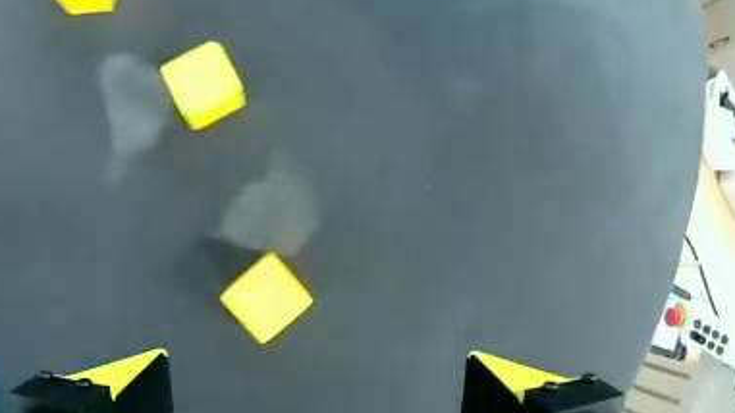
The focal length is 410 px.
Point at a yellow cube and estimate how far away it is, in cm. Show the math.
Pixel: (265, 298)
Opposite edges: (241, 321), (292, 275)
Span in the image = √((292 - 241)² + (321 - 275)²) = 69 px
Actual span ≈ 3.3 cm
Distance = focal length × actual span / span in the image = 410 × 3.3 / 69 = 19.6 cm
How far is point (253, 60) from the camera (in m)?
0.22
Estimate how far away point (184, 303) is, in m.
0.21
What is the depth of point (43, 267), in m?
0.20
